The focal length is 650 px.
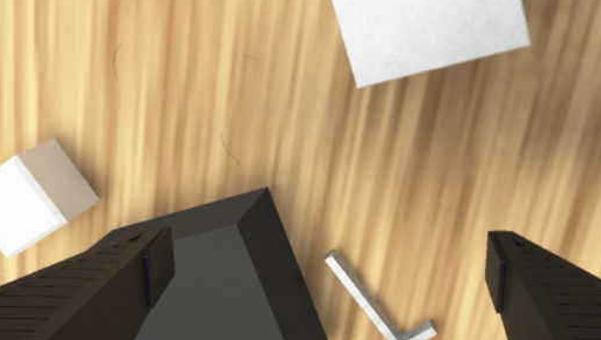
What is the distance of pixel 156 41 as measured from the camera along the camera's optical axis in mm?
190

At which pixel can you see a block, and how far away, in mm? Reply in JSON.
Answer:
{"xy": [230, 283], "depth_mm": 178}

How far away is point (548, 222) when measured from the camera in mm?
178

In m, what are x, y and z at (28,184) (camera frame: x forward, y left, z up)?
(0.192, 0.075, -0.004)

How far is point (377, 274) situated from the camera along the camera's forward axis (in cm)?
19.7

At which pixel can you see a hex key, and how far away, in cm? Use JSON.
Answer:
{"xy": [376, 312], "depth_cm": 19.7}

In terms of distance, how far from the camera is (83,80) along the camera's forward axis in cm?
20.0

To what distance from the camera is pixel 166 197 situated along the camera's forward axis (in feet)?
0.676

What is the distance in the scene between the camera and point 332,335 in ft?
0.683

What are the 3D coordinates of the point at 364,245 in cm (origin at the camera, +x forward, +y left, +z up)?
(19.5, -1.9, -2.3)

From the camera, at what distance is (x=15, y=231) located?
0.199 m

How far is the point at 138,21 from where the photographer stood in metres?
0.189
